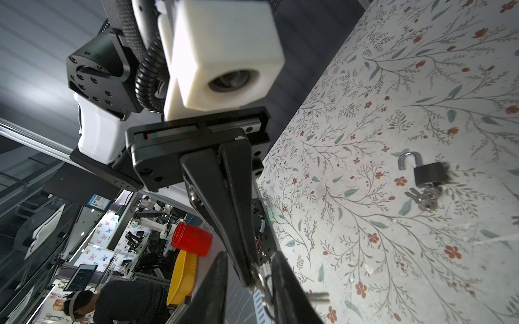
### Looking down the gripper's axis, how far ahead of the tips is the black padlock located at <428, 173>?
around 15.5 cm

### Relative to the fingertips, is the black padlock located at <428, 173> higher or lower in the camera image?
higher

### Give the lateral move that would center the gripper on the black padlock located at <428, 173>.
25.4 cm to the right

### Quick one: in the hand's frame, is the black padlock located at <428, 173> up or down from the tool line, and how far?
4.6 cm down

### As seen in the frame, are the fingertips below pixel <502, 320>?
no

